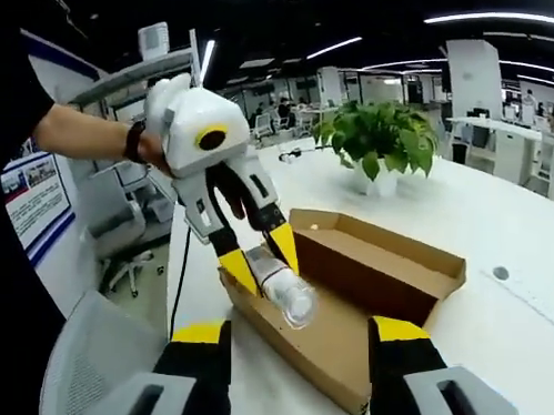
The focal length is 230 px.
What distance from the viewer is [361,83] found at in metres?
5.343

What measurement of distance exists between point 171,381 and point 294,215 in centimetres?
39.3

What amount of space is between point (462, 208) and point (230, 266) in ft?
2.150

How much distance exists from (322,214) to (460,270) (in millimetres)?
301

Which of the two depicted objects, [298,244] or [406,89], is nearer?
[298,244]

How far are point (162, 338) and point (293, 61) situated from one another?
6633 mm

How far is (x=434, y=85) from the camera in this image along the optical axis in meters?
4.086

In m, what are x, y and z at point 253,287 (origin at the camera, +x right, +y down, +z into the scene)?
(-0.020, 0.066, 0.185)

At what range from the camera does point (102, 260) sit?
59.45 inches

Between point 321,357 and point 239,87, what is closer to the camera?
point 321,357

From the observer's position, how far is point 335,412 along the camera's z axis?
0.194 metres

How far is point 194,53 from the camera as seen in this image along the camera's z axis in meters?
1.739

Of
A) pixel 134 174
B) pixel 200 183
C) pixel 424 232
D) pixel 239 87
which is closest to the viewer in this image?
pixel 200 183

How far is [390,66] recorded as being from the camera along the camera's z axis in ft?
15.283

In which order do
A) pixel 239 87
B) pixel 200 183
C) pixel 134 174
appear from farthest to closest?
pixel 239 87 > pixel 134 174 > pixel 200 183

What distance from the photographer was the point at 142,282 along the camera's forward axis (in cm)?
172.5

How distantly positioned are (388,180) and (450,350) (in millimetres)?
526

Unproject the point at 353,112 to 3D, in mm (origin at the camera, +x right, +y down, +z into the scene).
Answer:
(196, -253, 559)

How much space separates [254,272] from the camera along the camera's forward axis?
0.616ft

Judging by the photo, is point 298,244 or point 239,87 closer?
point 298,244

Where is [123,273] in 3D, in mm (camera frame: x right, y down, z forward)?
(-1450, 588, 1789)

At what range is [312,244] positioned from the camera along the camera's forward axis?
393 mm

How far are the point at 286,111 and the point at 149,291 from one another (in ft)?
18.470
